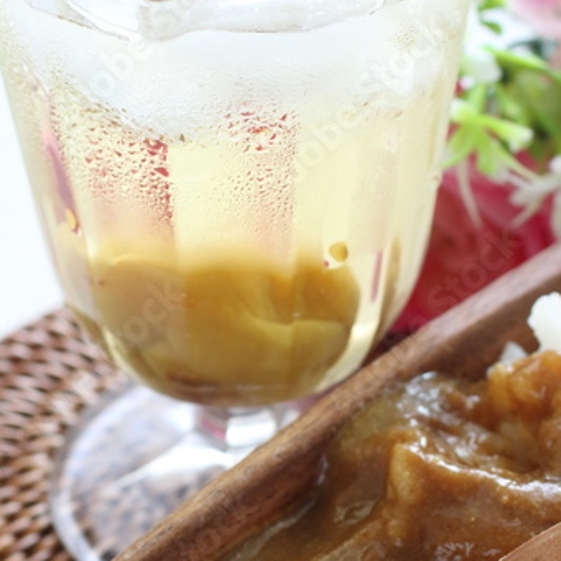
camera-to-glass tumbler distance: 0.364 m.
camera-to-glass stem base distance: 0.441 m.
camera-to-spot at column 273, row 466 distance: 0.373 m.
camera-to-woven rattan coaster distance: 0.435 m.
